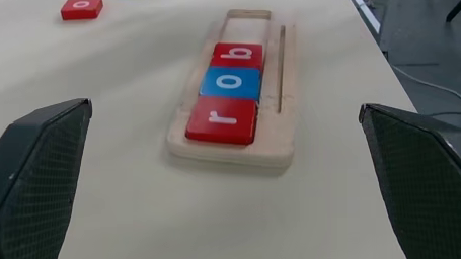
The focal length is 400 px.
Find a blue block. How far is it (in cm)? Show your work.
Pixel: (223, 82)
Opposite edges: (204, 79), (259, 85)
Span in the image = √((259 − 204)² + (85 − 79)²) = 55 px
Actual span ≈ 3.0 cm
Distance = focal length × actual span ÷ span in the image = 400 × 3.0 ÷ 55 = 21.8 cm
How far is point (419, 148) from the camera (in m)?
0.076
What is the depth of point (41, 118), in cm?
8.0
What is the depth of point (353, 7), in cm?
31.2
